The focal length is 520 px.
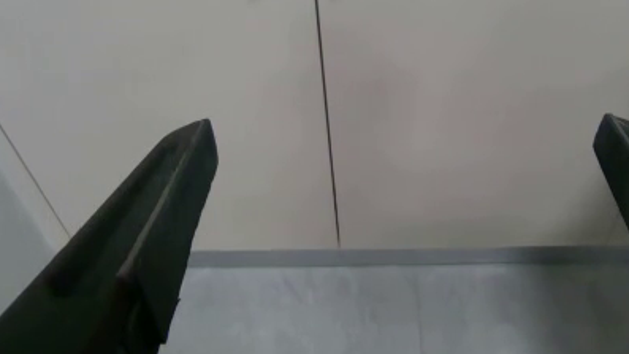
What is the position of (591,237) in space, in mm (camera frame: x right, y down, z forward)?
(372, 82, 663)

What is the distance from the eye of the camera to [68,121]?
0.58 m

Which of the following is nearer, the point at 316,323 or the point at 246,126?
the point at 246,126

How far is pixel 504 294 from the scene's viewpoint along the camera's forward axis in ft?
2.48

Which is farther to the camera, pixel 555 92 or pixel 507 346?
pixel 507 346

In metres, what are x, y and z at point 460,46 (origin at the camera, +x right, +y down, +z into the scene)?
(0.140, -0.125, 0.483)

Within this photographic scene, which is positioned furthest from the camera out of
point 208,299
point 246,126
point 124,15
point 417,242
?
point 208,299

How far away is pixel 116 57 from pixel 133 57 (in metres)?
0.02

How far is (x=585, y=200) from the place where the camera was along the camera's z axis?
0.62 metres

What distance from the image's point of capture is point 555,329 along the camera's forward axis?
2.325 ft

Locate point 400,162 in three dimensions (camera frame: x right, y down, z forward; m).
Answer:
(0.100, -0.017, 0.598)

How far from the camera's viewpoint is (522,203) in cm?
63.1

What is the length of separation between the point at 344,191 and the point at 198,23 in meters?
0.26

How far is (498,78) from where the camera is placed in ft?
1.66

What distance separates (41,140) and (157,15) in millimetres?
219

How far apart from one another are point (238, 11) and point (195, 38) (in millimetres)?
52

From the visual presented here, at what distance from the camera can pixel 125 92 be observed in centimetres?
54.6

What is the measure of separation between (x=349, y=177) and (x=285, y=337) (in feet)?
0.92

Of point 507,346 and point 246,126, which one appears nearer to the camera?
point 246,126

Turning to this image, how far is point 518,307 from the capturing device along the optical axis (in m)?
0.74

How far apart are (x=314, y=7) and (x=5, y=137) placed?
37.5 cm

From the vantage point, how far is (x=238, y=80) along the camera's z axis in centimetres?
52.9

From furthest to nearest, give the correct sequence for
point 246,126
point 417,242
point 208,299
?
1. point 208,299
2. point 417,242
3. point 246,126
